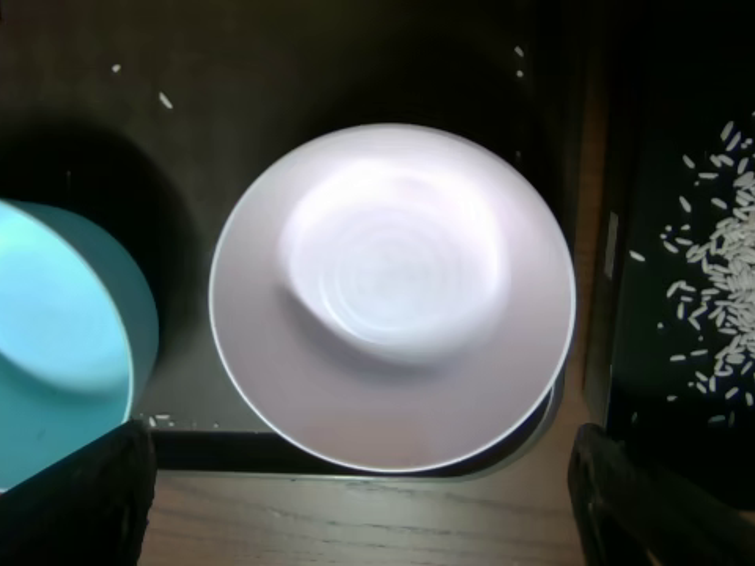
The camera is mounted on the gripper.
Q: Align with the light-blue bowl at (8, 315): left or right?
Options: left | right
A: left
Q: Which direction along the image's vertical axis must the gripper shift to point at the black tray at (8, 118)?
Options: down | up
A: up
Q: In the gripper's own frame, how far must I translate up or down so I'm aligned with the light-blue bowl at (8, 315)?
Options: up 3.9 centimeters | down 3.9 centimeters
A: down 3.9 centimeters
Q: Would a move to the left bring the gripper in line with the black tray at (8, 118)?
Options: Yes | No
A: Yes
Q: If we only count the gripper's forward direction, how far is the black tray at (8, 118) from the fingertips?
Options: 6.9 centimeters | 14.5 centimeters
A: 14.5 centimeters
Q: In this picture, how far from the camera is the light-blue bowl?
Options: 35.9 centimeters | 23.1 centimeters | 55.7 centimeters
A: 23.1 centimeters
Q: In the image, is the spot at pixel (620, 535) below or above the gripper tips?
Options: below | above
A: below
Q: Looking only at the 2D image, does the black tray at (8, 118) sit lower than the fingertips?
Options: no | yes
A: no
